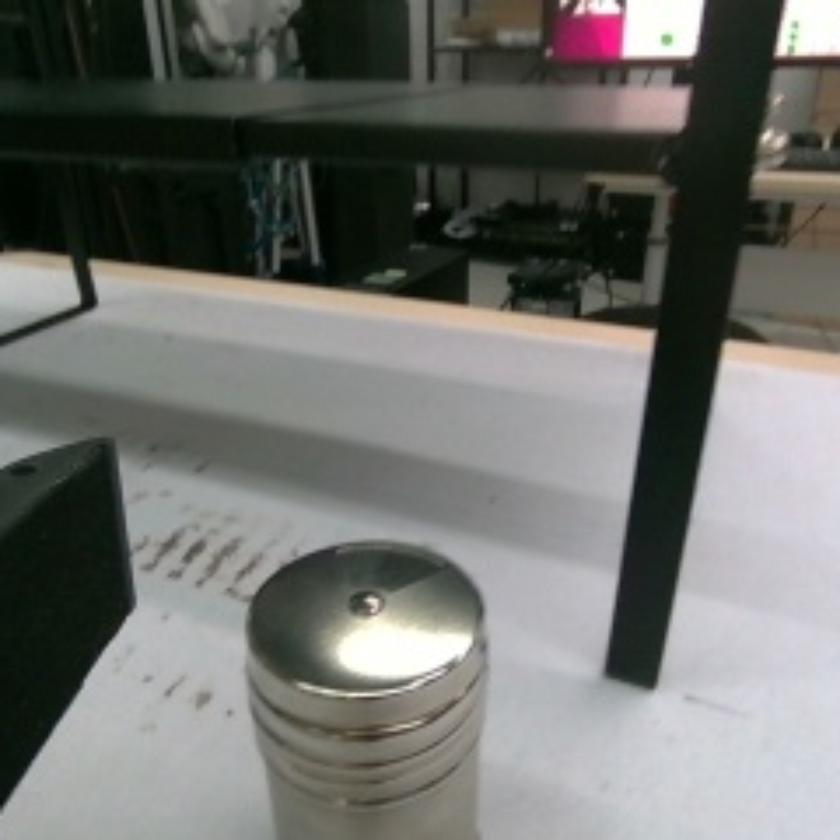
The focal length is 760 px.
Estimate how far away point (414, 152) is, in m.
0.182
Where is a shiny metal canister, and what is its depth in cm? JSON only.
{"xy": [369, 614], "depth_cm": 12.7}
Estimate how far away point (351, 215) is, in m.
2.477
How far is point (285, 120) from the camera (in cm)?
19.5
